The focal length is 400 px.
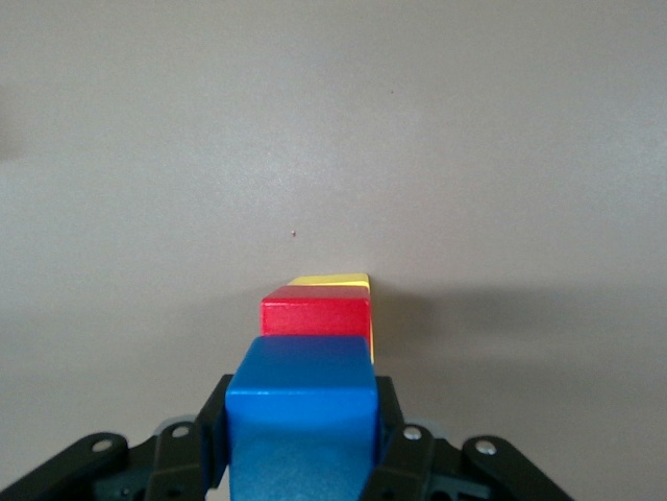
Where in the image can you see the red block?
[316,312]

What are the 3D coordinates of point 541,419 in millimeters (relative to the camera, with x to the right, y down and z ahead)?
(141, 114, 274)

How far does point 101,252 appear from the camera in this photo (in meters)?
0.29

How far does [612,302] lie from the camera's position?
0.27 metres

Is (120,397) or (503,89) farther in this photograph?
(120,397)

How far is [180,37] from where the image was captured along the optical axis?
277mm

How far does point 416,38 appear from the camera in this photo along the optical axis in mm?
267

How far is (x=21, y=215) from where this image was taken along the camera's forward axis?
0.29m

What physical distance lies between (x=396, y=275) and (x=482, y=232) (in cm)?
6.4

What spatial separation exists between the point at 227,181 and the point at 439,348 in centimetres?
18.6

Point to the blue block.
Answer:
[301, 412]

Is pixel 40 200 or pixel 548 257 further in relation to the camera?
pixel 40 200

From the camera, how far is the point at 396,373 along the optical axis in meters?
0.28

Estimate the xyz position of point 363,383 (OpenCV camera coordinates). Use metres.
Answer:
(0.009, 0.043, 0.131)

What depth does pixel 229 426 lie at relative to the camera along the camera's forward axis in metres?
0.13

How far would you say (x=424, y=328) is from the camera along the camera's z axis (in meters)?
0.28

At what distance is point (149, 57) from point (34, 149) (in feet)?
0.35

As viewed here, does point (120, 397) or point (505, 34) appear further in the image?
point (120, 397)

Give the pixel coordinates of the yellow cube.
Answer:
(335, 279)

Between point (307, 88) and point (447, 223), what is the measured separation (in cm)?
13.2
